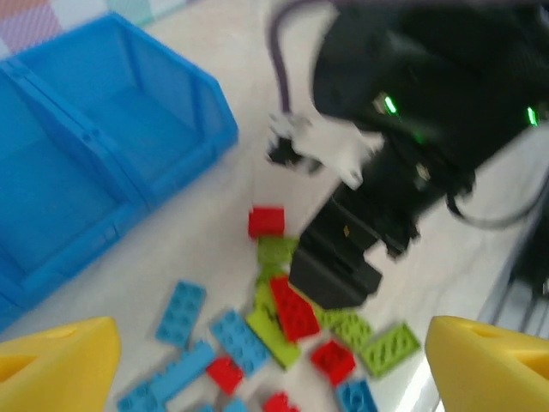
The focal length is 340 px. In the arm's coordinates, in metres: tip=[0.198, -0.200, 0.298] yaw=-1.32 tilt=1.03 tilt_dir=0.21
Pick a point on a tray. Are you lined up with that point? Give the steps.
Tray: pixel (202, 107)
Where the gripper would land, going straight down: (252, 398)
Error right in the image ≈ -0.076 m
Error up in the image ≈ 0.333 m
Image right, in the arm's axes = (cos(yaw), sin(yaw)) = (cos(-1.32), sin(-1.32)) = (0.248, -0.969)
Image up, in the arm's axes = (-sin(yaw), cos(yaw)) = (0.969, 0.248)
Move = error right * image right + error up * image up = -0.076 * (0.248, -0.969) + 0.333 * (0.969, 0.248) = (0.304, 0.156) m
New position = tip + move = (0.198, -0.200) + (0.304, 0.156) = (0.502, -0.044) m
Length of the move = sqrt(0.304^2 + 0.156^2) = 0.342 m
Lined up (within 0.02 m)? 0.342 >= 0.02, so no
